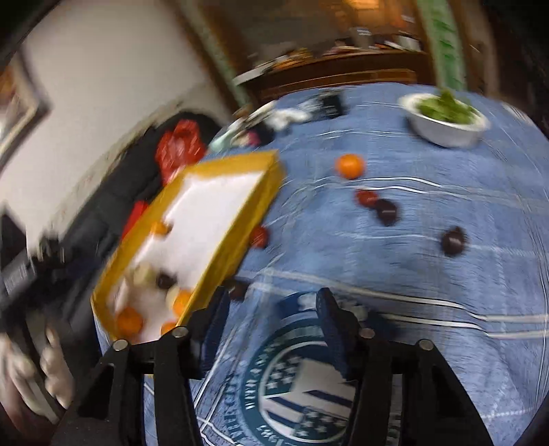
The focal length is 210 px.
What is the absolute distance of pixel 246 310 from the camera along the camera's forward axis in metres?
0.19

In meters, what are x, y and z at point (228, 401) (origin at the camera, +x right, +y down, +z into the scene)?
(-0.036, 0.140, 0.136)

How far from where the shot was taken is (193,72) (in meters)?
1.32

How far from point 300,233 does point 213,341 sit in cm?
16.4

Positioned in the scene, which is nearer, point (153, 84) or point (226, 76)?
point (153, 84)

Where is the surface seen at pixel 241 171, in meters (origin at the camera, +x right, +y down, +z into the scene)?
(-0.050, -0.110, 0.343)

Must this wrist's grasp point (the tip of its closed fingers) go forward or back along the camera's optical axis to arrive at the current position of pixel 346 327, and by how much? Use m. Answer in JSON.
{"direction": "back", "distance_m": 0.052}

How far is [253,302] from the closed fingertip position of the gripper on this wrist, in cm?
7.1

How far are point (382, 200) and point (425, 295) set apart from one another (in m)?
0.10

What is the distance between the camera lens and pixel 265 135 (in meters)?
0.40

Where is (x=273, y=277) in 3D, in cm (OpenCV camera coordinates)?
(0.2, 3.9, 20.3)

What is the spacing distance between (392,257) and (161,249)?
32.9 centimetres

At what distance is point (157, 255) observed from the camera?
1.025 ft

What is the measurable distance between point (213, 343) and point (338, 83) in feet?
4.15

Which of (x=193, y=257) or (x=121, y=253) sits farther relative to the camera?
(x=121, y=253)

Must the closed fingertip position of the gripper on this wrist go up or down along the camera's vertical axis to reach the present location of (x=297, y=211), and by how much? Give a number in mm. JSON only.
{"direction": "up", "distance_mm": 67}

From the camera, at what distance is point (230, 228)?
215 mm

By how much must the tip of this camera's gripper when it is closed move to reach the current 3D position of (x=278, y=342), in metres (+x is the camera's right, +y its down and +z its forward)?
(0.005, 0.051, 0.029)

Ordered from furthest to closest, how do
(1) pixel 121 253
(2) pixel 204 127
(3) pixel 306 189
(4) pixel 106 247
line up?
(2) pixel 204 127, (4) pixel 106 247, (1) pixel 121 253, (3) pixel 306 189

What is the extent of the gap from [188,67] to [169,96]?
14.27 inches

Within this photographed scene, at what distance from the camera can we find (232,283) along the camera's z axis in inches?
7.83

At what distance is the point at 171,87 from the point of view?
1.22 m

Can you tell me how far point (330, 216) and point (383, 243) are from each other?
0.219 ft

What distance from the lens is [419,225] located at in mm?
171

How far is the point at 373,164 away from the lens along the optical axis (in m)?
0.25

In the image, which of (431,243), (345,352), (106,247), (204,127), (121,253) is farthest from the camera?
(204,127)

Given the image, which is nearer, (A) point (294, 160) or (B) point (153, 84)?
(A) point (294, 160)
